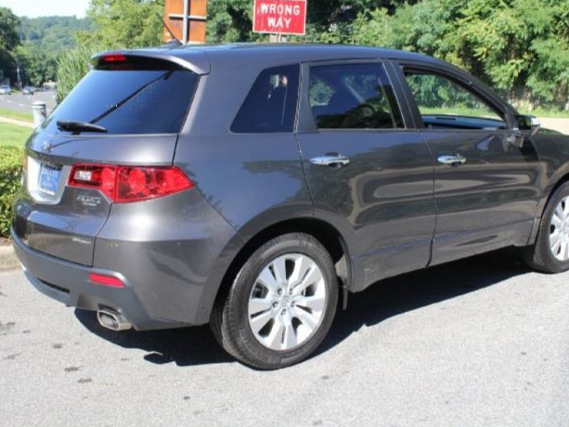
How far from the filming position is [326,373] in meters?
3.98

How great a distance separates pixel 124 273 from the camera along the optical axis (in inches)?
138

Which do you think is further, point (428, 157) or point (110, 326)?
point (428, 157)

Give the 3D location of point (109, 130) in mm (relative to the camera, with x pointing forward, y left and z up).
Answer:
(3742, 931, 443)

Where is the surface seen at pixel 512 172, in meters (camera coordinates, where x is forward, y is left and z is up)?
(5.15, -1.69, 0.30)

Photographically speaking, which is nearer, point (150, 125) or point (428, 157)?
point (150, 125)

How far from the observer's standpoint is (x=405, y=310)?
5007 millimetres

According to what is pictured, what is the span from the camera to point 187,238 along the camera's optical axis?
3.53 meters

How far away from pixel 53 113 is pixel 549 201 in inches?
149

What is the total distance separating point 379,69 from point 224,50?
44.5 inches

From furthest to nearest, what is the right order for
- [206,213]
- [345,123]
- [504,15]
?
[504,15]
[345,123]
[206,213]

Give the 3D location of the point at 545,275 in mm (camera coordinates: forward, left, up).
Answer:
(5786, -2157, -510)

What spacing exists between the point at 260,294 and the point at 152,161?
0.98 metres

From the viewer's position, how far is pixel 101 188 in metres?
3.58

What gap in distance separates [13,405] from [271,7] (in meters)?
13.0

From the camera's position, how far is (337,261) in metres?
4.32

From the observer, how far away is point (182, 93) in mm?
3729

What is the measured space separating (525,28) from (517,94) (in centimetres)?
305

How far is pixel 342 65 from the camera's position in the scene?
4379 millimetres

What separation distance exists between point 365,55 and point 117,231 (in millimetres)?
2034

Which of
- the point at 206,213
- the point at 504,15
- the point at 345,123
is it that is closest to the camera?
the point at 206,213

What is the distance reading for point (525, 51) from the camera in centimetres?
2744

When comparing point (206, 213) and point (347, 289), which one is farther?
point (347, 289)
